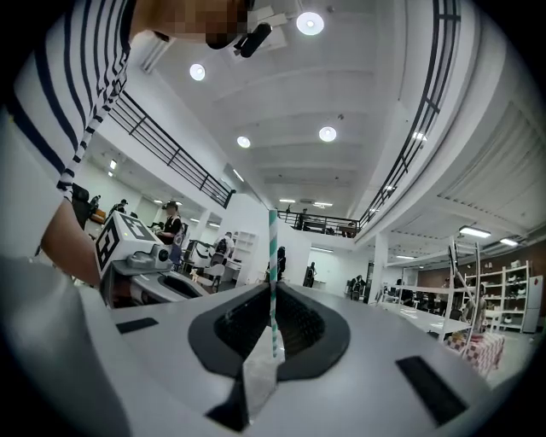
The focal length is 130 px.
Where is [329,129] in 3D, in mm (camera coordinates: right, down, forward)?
(1563, -2512, 3012)

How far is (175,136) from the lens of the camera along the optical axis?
3.252 m

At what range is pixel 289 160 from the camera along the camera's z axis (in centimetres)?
612.6

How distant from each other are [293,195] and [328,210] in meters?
2.957

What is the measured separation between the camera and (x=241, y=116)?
4353 mm

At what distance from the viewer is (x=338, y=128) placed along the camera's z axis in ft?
12.987

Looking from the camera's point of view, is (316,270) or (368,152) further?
(316,270)

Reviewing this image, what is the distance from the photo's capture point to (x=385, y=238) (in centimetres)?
252.8

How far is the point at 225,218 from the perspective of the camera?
5.385 metres

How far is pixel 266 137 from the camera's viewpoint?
204.53 inches

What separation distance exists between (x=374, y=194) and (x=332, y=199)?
2.872 meters

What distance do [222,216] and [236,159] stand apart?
9.810ft

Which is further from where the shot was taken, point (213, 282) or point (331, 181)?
point (331, 181)

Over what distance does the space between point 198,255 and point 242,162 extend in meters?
5.062

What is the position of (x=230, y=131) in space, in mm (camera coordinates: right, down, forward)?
(-2011, -4058, 5162)

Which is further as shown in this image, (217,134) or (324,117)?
(217,134)

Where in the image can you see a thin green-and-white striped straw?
[271, 273]

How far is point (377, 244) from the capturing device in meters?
2.642
